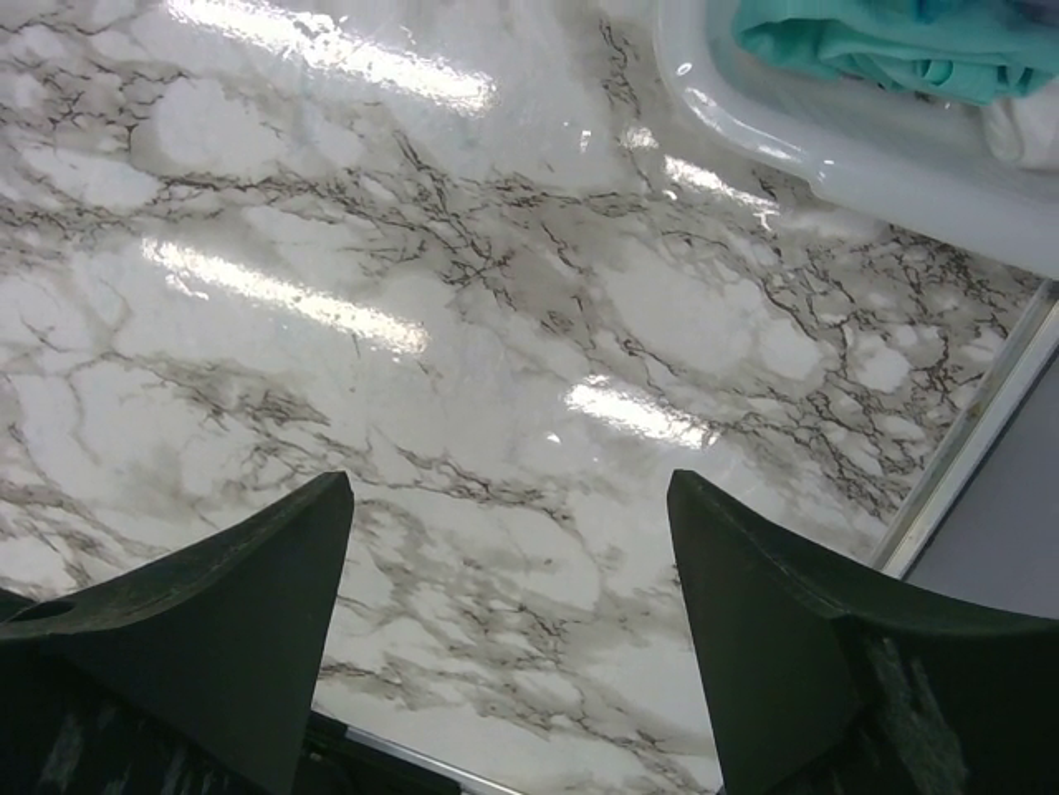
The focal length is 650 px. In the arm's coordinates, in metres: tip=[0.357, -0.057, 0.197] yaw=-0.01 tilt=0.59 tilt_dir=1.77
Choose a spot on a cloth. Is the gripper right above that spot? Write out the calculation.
Cloth: pixel (983, 53)
Spot straight below the gripper: (572, 332)
Error right in the image ≈ 0.143 m
Error up in the image ≈ 0.108 m
Image right, in the arm's axes = (cos(yaw), sin(yaw)) = (cos(-0.01), sin(-0.01)) = (1.000, -0.010)
Image up, in the arm's axes = (-sin(yaw), cos(yaw)) = (0.010, 1.000)
Move = error right * image right + error up * image up = 0.143 * (1.000, -0.010) + 0.108 * (0.010, 1.000) = (0.144, 0.107) m
New position = tip + move = (0.357, -0.057) + (0.144, 0.107) = (0.501, 0.050) m
Length of the move = sqrt(0.144^2 + 0.107^2) = 0.179 m
Lined up (within 0.02 m)? 0.179 >= 0.02, so no
